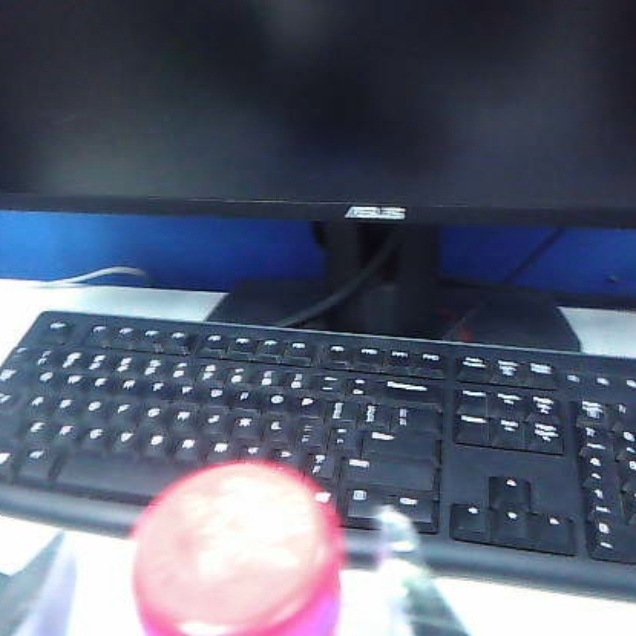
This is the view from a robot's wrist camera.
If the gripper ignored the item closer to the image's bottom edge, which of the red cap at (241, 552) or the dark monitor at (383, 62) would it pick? the dark monitor
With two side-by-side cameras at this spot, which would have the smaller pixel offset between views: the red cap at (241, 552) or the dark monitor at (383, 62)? the dark monitor
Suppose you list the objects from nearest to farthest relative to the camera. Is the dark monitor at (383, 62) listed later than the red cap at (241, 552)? yes
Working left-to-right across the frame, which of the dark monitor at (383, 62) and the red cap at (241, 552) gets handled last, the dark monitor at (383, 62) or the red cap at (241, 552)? the dark monitor
